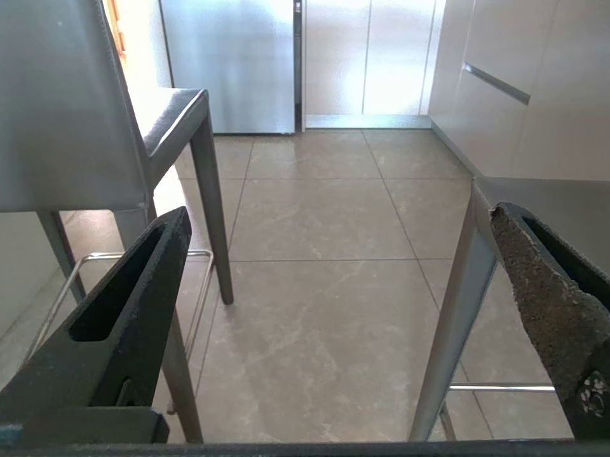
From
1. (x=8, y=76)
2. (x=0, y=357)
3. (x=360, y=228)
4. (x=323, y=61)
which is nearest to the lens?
(x=8, y=76)

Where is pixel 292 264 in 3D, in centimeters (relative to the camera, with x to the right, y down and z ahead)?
(-3.6, 11.2, 125.7)

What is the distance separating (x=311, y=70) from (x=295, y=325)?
5.005 feet

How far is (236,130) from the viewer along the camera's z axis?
2.251m

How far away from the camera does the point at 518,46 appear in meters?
1.306

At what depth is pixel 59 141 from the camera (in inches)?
16.94

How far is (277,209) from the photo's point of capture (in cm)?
155.8

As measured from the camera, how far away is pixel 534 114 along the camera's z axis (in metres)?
1.224

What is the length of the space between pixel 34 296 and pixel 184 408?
699 millimetres

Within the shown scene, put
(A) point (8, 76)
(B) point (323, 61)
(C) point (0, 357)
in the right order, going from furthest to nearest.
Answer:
(B) point (323, 61)
(C) point (0, 357)
(A) point (8, 76)

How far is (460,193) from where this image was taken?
1.664 meters

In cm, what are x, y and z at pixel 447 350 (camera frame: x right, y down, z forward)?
(20.5, 17.6, 58.2)

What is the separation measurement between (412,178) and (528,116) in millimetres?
591

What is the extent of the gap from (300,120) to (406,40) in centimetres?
68.0

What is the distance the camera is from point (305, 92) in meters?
2.202

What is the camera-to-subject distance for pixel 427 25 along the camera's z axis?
1.986 metres

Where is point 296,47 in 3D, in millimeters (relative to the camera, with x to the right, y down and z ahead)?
(-40, -887, 2008)

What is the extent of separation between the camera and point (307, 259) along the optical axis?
1.282 metres

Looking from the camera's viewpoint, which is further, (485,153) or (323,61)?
(323,61)

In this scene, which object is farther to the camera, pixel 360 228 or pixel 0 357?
pixel 360 228

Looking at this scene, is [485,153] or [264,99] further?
[264,99]

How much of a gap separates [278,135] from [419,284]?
4.471ft

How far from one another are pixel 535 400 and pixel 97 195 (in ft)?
2.986
